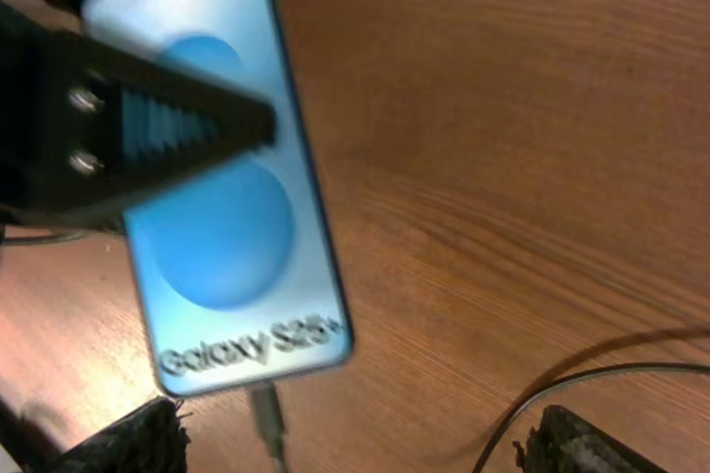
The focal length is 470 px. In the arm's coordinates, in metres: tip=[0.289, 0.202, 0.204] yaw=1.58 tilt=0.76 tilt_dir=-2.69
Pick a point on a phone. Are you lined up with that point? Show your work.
Phone: pixel (246, 316)
Spot straight below the gripper: (493, 390)
Error right in the picture ≈ -0.060 m
Error up in the picture ≈ 0.029 m
Picture right, in the arm's axes = (cos(yaw), sin(yaw)) = (cos(1.58), sin(1.58)) = (-0.009, 1.000)
Picture up, in the arm's axes = (-sin(yaw), cos(yaw)) = (-1.000, -0.009)
Move = error right × picture right + error up × picture up = -0.060 × (-0.009, 1.000) + 0.029 × (-1.000, -0.009) = (-0.028, -0.060) m
New position = tip + move = (0.289, 0.202) + (-0.028, -0.060) = (0.261, 0.142) m
Distance to move = √((-0.028)² + (-0.060)²) = 0.066 m
Lined up (within 0.02 m)? 0.066 ≥ 0.02, so no
